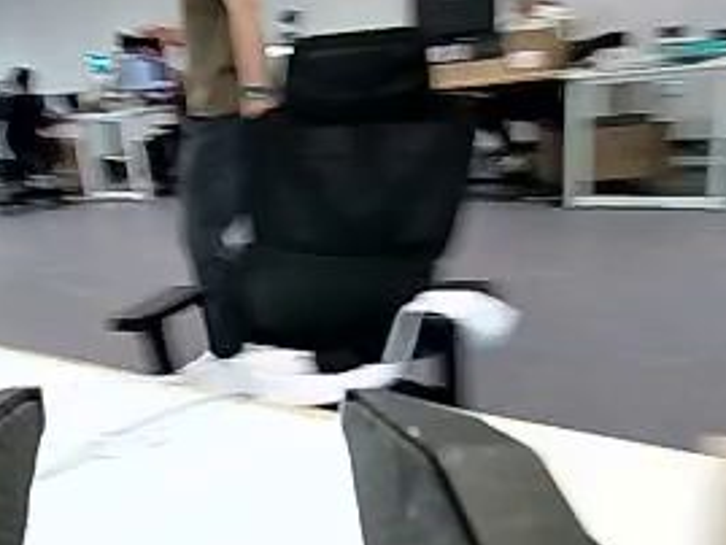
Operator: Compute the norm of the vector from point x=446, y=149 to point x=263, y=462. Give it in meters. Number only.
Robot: 0.790
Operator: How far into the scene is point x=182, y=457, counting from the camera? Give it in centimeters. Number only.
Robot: 58.5
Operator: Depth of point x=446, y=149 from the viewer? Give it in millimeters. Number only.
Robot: 1279
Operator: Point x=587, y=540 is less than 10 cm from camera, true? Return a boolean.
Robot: true
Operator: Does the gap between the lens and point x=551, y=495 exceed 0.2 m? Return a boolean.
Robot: false
